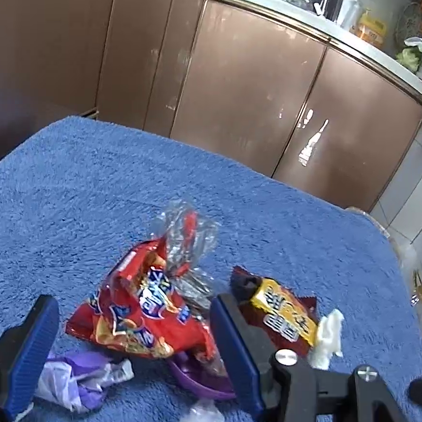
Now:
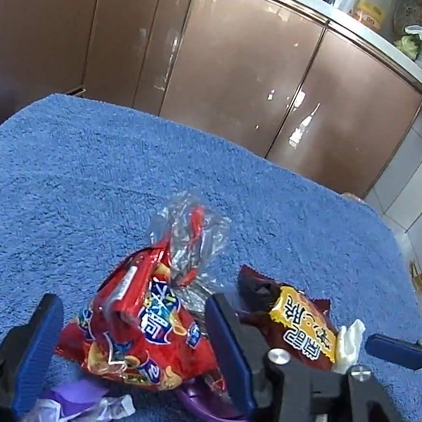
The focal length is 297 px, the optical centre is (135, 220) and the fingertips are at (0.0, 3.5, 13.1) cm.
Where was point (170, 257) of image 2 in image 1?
[166, 252]
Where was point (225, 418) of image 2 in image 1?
[212, 389]
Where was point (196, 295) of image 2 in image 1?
[188, 284]
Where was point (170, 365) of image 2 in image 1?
[163, 336]
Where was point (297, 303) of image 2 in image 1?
[277, 293]
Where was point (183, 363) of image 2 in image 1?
[174, 336]
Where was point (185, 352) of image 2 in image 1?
[175, 326]
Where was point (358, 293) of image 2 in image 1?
[348, 294]
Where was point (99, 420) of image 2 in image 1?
[103, 382]
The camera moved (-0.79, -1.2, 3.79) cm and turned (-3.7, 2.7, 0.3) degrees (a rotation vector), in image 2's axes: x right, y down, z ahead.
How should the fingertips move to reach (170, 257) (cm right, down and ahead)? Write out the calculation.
Same point in image 1: (166, 252)
Lens distortion: small
With the camera's turn undone = (166, 252) rotated by (3.7, -2.7, -0.3) degrees = (152, 232)
Disparity in y = 232 - 257 = -25 px
Pixels from centre = 232 - 220 = 12 px
Depth = (focal length * move down - pixels from centre * move ahead) / disparity = (297 * (-1.2) - 12 * 3.79) / (-25) = (-356.4 - 45.48) / (-25) = -401.88 / (-25) = 16.1 cm
Right of the camera = (x - centre x) * depth / focal length = (170 - 135) * 16.1 / 297 = 1.9 cm
Down from the camera = (y - centre y) * depth / focal length = (257 - 220) * 16.1 / 297 = 2.0 cm
Offset = (right, down, depth) - fingertips = (1.9, 2.0, 16.1) - (0.0, 3.5, 13.1) = (1.9, -1.5, 3.0) cm
Would the fingertips close on that exact spot? no
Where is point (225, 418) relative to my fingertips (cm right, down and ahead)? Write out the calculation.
Same point in image 1: (212, 389)
Lens distortion: too large to triangulate
Depth ~ 12.5 cm
Right of the camera ~ 4.7 cm
Down from the camera ~ 10.4 cm
Offset = (right, down, depth) - fingertips = (4.7, 10.4, 12.5) - (0.0, 3.5, 13.1) = (4.7, 6.9, -0.6) cm
Would the fingertips close on that exact spot? no
